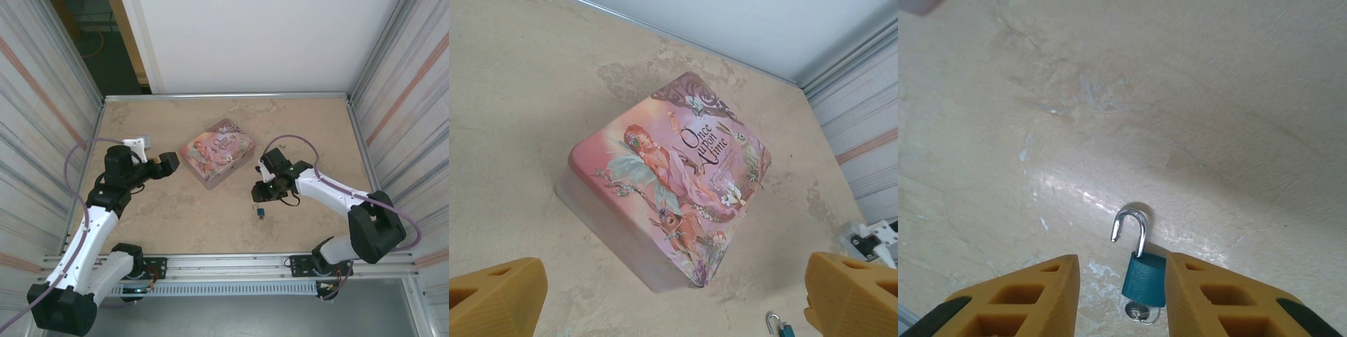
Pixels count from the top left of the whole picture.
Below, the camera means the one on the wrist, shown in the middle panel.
End effector frame, image vertical: up or down toward the padlock @ (779, 325)?
Down.
How much more must the gripper move forward for its fingers to be level with the padlock @ (779, 325)? (in centimeters) Roughly is fine.
~18 cm.
left or right to line up w/ the padlock @ (779, 325)?
Right.
